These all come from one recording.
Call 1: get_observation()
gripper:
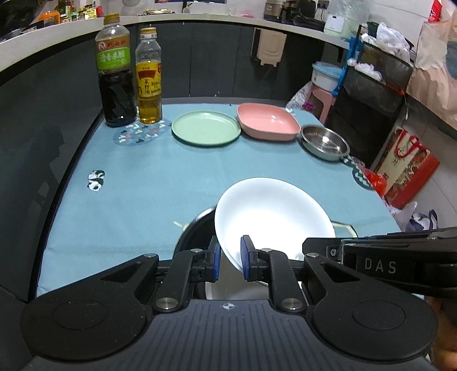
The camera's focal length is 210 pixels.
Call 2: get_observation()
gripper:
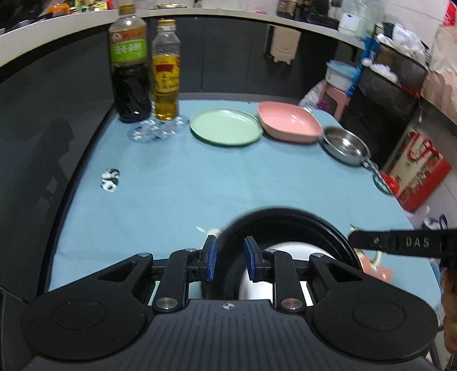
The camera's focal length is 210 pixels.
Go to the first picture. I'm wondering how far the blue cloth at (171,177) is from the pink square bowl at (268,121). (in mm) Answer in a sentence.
distance from the pink square bowl at (268,121) to the blue cloth at (171,177) is roughly 290 millimetres
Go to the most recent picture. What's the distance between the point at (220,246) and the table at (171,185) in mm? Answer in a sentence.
The real-world distance between the point at (220,246) and the table at (171,185) is approximately 149 millimetres.
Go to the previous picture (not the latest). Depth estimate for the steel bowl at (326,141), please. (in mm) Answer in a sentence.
Looking through the camera, the steel bowl at (326,141) is about 473 millimetres away.
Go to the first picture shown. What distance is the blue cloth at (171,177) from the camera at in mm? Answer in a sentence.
The photo places the blue cloth at (171,177) at a depth of 335 millimetres.
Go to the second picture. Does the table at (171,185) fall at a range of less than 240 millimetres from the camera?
no
